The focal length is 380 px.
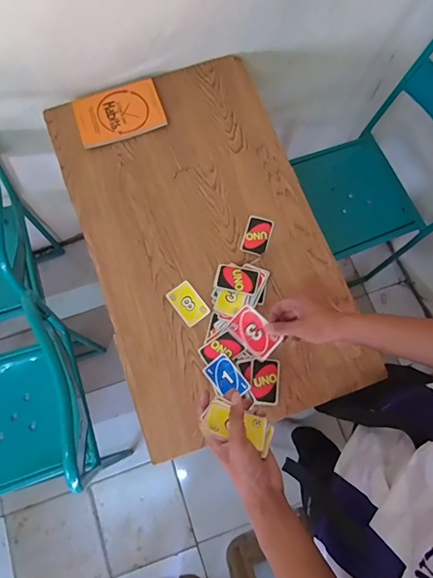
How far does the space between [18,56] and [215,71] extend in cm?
41.6

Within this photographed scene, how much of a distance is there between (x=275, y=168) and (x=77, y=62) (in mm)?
473

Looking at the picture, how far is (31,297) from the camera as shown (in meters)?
0.738

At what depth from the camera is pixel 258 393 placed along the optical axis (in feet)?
2.352

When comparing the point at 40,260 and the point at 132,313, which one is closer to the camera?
the point at 132,313

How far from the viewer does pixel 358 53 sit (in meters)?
1.086

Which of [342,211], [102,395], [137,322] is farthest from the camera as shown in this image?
[102,395]

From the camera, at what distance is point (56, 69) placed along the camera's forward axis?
0.803 metres

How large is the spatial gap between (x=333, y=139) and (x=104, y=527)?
1.511m

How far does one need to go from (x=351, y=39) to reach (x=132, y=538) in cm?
163.4

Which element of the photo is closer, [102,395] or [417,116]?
[417,116]

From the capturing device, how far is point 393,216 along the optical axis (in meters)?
1.070

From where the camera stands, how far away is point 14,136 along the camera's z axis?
3.122ft

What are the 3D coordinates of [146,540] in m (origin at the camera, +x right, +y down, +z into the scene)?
(-0.226, 0.811, 1.239)

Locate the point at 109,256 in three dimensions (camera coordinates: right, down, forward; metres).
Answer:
(-0.222, -0.067, 0.797)

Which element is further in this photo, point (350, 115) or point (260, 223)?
point (350, 115)

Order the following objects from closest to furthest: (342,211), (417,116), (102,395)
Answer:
(342,211) → (417,116) → (102,395)

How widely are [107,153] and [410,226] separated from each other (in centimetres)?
82.6

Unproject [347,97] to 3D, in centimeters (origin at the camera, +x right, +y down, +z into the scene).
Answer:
(41.5, -60.7, 121.7)

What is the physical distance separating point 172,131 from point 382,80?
0.729 m

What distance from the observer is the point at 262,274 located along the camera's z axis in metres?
0.772

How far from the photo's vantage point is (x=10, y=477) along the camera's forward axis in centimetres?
93.0

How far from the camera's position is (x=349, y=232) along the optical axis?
3.570ft
